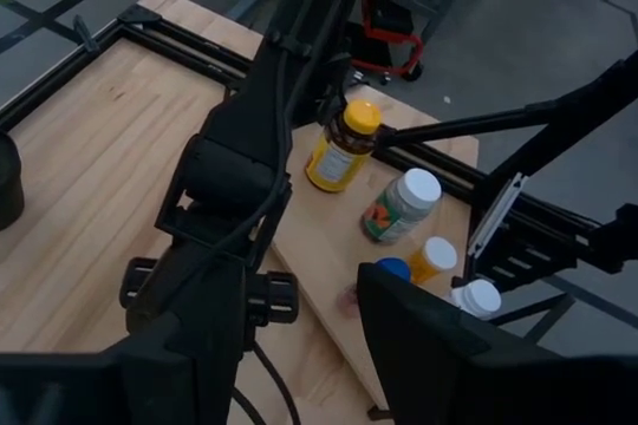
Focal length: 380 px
After rotating the image 180 degrees, would the small white bottle near <475, 296> be shown lower than the white cap near <417, 184>? Answer in JSON. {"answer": "no"}
Which direction, left or right, do you sweep the small white bottle near <475, 296> to get it farther from the gripper, as the camera sees it? Answer in JSON. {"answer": "right"}
